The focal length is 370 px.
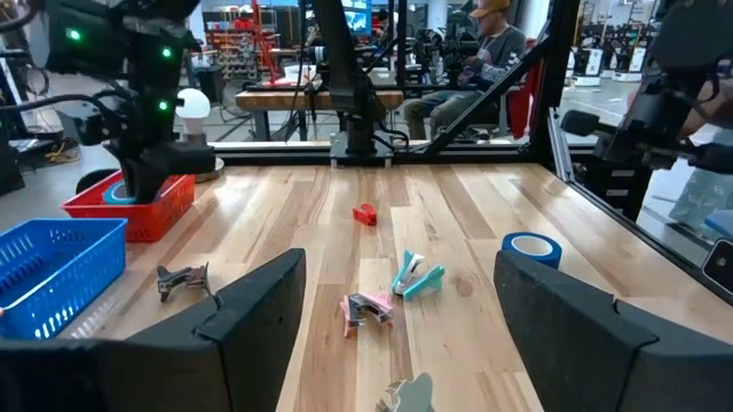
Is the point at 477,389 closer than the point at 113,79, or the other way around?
the point at 477,389

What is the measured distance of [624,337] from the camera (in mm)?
61

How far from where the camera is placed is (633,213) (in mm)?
761

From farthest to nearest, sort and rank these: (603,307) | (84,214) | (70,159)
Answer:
(70,159) → (84,214) → (603,307)

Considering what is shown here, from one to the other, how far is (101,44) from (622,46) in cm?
460.3

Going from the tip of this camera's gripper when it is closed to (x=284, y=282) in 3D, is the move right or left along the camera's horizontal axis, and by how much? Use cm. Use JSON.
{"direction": "left", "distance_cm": 3.0}

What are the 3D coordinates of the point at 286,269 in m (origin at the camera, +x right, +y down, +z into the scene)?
(-0.020, 0.014, 0.090)

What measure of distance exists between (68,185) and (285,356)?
3637mm

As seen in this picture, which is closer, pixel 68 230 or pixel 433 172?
pixel 68 230

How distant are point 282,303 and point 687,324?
0.408 m

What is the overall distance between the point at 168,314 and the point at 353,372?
19.3 centimetres

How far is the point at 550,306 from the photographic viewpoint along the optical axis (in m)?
0.080

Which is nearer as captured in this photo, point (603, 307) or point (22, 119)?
point (603, 307)

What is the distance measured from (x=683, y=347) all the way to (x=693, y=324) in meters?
0.382

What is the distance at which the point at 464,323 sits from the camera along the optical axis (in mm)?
340

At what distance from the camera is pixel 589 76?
3851mm

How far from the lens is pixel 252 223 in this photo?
20.54 inches

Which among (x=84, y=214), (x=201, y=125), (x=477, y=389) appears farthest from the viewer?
(x=201, y=125)

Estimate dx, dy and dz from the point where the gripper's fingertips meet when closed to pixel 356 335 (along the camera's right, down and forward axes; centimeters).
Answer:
(-2.1, 9.2, 21.8)

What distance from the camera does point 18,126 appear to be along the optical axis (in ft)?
11.220

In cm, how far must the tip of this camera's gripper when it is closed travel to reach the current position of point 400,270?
28.4

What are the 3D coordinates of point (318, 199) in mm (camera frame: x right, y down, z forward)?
(-80, -17, 595)

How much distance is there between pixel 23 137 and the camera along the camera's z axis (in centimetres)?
344.0

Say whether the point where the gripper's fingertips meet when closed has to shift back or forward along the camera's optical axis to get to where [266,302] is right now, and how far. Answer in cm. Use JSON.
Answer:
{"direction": "back", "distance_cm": 3.4}

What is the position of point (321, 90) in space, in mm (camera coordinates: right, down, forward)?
(-205, -510, 1587)

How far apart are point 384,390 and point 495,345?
0.349 feet

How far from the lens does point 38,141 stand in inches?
136.13
